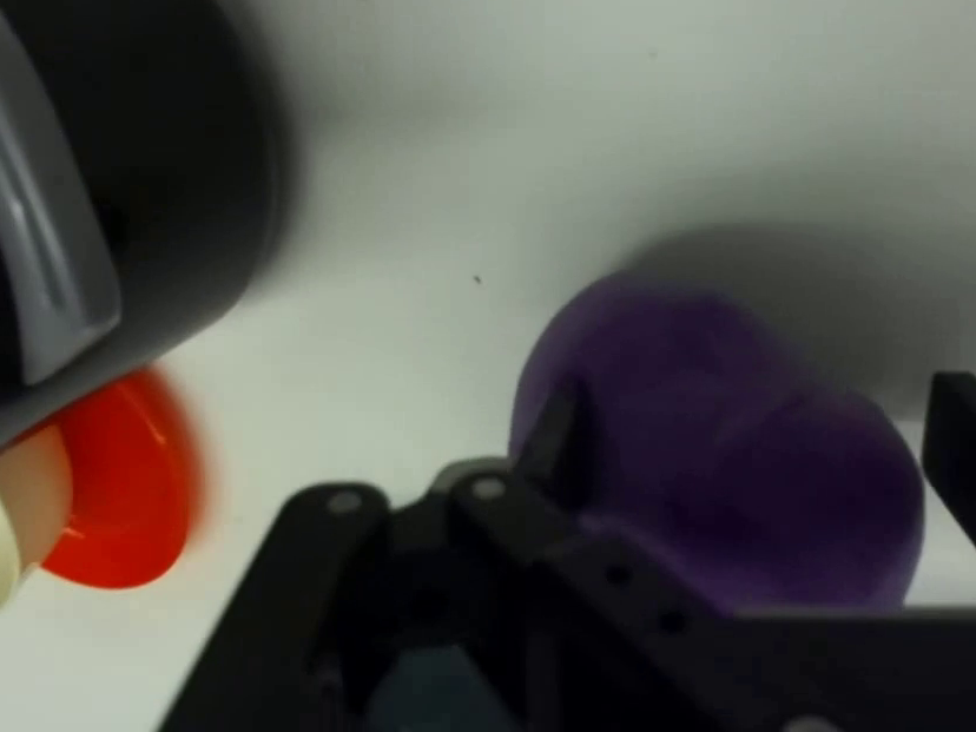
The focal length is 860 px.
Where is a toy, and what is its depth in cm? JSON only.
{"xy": [700, 436], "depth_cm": 14.5}
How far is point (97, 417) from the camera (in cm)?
24.5
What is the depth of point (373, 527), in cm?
10.8
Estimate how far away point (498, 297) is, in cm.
20.1
